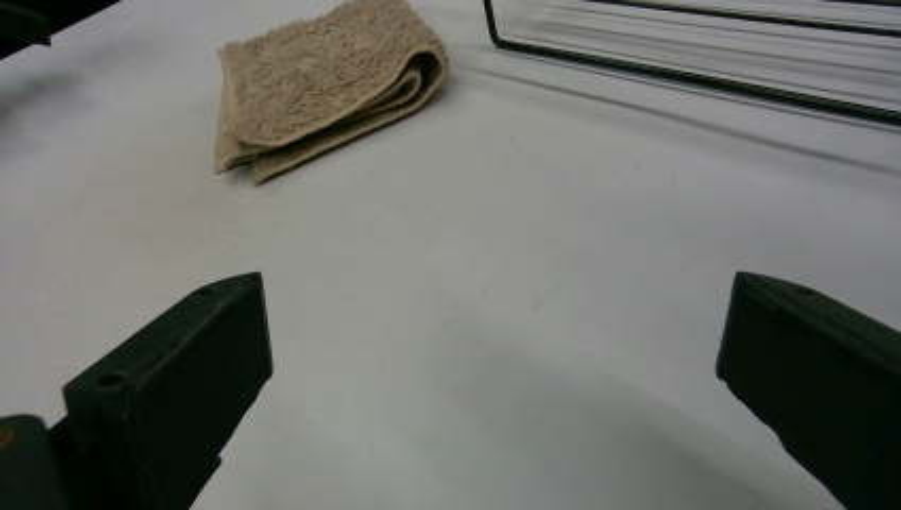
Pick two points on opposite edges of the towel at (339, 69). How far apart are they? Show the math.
True size ≈ 12.6 cm
Edges: (218, 125), (430, 28)
Size in pixels = √((430 − 218)² + (125 − 28)²) = 233 px
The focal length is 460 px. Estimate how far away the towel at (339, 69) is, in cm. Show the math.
Distance = focal length × true size ÷ size in pixels = 460 × 12.6 ÷ 233 = 24.9 cm
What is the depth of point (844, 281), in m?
0.134
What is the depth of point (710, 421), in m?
0.119
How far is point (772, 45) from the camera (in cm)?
21.0
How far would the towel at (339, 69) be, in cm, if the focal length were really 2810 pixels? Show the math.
Distance = focal length × true size ÷ size in pixels = 2810 × 12.6 ÷ 233 = 152.0 cm
